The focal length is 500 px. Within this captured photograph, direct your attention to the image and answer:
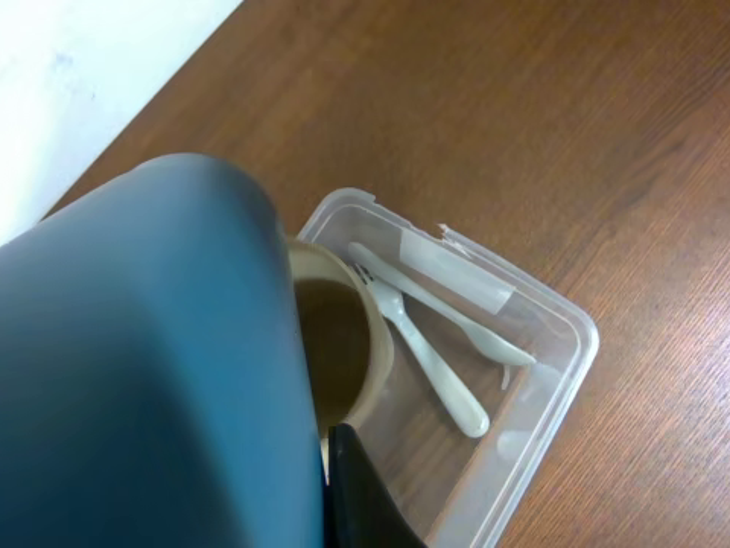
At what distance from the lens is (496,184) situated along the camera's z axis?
421mm

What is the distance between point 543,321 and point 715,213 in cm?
19.3

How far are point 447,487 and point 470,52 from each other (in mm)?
370

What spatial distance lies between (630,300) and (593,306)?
2.6 centimetres

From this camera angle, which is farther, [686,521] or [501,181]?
[501,181]

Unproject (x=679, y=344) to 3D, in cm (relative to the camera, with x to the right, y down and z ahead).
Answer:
(22.6, 5.1, 37.4)

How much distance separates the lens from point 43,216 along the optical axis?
45.7cm

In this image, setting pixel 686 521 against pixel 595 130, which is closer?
pixel 686 521

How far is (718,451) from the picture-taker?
353mm

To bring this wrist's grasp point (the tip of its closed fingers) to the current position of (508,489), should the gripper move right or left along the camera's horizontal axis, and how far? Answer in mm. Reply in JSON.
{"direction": "right", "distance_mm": 88}

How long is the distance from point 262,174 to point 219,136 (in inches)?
2.43

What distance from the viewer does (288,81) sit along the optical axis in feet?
1.537

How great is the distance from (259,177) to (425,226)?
0.156 metres

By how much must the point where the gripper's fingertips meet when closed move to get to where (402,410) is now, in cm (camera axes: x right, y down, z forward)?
(3.6, 6.9, 28.3)

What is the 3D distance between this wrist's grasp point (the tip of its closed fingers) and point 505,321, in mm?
295

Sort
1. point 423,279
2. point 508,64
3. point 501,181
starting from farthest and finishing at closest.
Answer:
point 508,64
point 501,181
point 423,279

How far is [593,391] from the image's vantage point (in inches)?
14.62

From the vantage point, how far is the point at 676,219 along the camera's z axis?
1.310 feet

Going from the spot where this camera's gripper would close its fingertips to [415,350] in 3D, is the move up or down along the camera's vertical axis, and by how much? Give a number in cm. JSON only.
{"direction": "down", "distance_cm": 2.5}

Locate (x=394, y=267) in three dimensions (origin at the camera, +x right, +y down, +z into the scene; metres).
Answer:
(0.022, -0.005, 0.392)

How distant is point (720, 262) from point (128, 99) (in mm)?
524

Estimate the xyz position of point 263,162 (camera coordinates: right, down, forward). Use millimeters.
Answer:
(-94, -102, 447)

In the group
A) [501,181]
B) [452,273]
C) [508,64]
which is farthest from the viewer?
[508,64]

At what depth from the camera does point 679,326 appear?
378mm

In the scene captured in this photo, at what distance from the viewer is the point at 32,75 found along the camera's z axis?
36.8cm

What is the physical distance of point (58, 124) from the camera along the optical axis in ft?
1.350

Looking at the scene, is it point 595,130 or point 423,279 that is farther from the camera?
point 595,130
